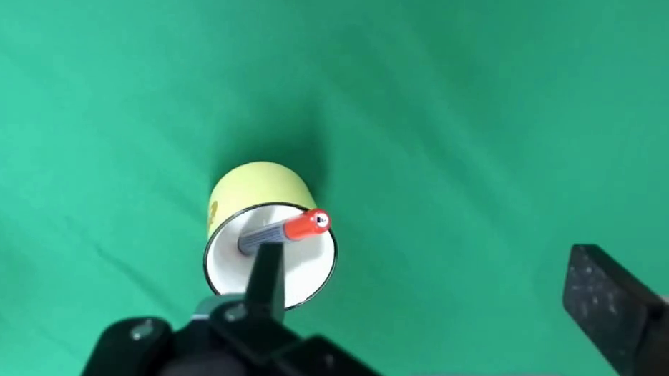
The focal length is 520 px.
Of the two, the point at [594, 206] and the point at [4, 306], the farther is the point at [594, 206].
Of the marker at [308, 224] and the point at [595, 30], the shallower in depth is the marker at [308, 224].
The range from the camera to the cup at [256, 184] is 38.5 cm.
